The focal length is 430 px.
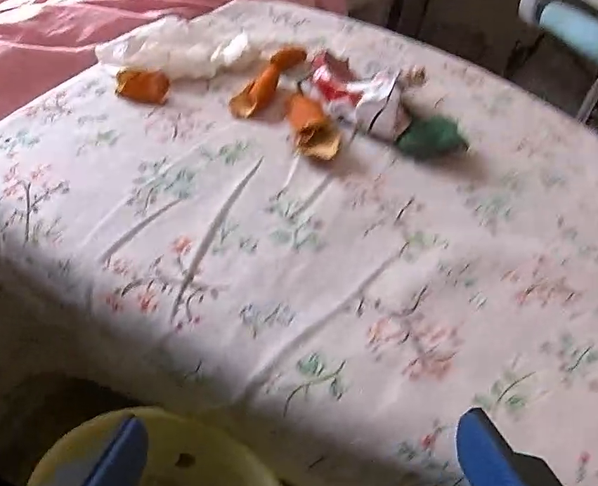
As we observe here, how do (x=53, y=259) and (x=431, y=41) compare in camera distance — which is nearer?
(x=53, y=259)

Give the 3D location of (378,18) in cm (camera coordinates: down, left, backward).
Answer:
(-66.8, -22.7, -113.9)

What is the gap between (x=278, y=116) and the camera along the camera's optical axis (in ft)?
1.045

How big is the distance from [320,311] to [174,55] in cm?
26.4

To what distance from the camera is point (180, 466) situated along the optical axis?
388 millimetres

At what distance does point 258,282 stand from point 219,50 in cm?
27.5

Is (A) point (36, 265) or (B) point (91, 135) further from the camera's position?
(B) point (91, 135)

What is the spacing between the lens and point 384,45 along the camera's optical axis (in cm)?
48.1

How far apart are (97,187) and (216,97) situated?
13.9 cm

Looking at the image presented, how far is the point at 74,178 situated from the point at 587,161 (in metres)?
0.464

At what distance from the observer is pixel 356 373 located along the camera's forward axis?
170 mm

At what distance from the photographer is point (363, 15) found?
1053 mm

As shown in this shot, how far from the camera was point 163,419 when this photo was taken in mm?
309

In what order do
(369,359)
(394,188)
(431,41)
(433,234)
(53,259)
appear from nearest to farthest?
(369,359), (53,259), (433,234), (394,188), (431,41)

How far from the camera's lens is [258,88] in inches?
12.49

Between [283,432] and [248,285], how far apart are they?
6.8 cm

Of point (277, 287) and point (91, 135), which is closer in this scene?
point (277, 287)

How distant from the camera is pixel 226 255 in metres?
0.207

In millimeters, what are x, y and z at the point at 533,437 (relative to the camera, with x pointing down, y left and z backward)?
(82, -104, -155)

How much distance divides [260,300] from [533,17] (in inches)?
34.23

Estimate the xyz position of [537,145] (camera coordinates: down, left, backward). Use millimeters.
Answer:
(-104, -234, -377)

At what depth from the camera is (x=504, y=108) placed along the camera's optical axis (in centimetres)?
42.4

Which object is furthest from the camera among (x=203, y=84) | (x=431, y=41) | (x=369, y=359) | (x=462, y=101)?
(x=431, y=41)
